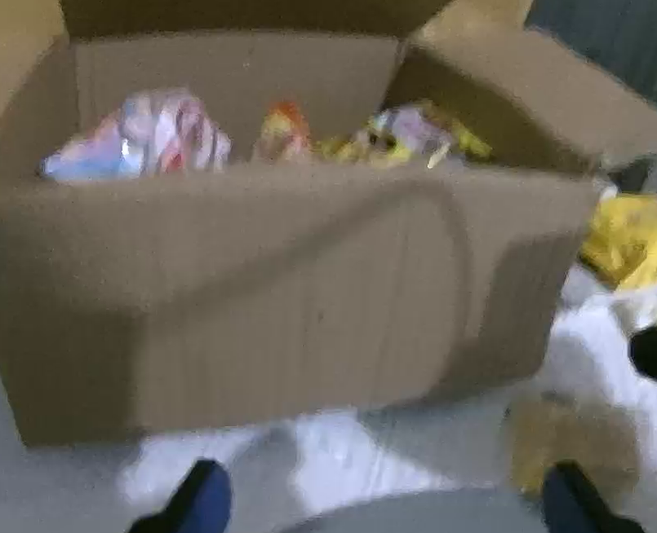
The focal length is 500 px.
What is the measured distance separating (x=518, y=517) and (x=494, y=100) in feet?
0.81

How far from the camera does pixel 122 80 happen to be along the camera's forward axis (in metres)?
0.33

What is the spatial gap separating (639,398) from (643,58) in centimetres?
75.8

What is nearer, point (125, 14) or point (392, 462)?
point (392, 462)

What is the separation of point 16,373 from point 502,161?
0.912ft

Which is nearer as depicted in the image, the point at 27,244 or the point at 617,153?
the point at 27,244

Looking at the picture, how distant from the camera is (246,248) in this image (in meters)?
0.17

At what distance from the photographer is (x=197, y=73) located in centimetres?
34.9

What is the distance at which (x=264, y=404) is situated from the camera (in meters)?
0.20

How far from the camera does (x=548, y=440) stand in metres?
0.21

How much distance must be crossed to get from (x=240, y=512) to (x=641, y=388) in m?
0.27

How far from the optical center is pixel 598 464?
0.20 metres

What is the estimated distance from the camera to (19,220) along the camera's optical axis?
0.439ft

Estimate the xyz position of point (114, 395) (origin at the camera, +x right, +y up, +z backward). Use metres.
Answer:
(-0.082, -0.046, -0.173)

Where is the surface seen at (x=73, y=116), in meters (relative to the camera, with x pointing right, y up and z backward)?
(-0.184, 0.113, -0.319)

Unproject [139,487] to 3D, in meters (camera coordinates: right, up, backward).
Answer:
(-0.086, -0.094, -0.195)

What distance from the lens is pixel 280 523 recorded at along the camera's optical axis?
0.19m

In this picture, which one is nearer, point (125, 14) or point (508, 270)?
point (508, 270)

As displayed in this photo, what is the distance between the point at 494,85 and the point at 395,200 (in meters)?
0.17

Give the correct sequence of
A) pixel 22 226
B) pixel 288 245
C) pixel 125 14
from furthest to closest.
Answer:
pixel 125 14, pixel 288 245, pixel 22 226

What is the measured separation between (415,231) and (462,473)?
124mm

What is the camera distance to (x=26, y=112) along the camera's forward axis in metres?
0.21

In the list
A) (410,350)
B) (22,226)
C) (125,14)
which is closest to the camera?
(22,226)
